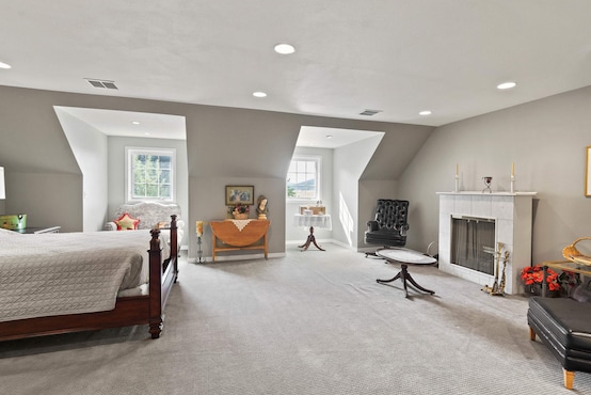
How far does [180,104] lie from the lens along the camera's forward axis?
12.8ft

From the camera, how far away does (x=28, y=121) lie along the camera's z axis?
12.5 feet

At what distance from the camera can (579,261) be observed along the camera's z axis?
2.72 metres

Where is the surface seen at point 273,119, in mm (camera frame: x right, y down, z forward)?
(-307, -1124, 4357)

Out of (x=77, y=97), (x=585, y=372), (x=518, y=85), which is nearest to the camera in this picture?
(x=585, y=372)

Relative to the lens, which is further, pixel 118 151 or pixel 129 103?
pixel 118 151

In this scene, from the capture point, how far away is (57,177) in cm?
450

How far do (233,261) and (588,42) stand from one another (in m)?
4.80

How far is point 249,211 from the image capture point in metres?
5.27

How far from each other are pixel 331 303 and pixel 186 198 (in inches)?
155

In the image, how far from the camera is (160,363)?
2097 mm

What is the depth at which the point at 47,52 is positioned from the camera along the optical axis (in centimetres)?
245

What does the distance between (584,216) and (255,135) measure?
13.4ft

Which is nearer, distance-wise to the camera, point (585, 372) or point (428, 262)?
point (585, 372)

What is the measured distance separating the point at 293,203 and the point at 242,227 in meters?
1.94

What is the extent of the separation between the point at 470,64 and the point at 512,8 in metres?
0.85

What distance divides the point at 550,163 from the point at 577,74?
1083mm

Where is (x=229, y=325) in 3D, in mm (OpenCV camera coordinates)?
(-566, 1108, 2674)

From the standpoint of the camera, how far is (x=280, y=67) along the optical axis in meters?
2.65

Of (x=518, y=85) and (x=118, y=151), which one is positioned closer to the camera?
(x=518, y=85)

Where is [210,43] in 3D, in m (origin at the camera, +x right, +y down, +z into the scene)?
(-0.61, -1.12, 2.22)

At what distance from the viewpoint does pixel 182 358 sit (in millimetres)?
2157

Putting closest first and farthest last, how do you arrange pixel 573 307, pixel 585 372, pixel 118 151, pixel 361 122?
pixel 585 372, pixel 573 307, pixel 361 122, pixel 118 151
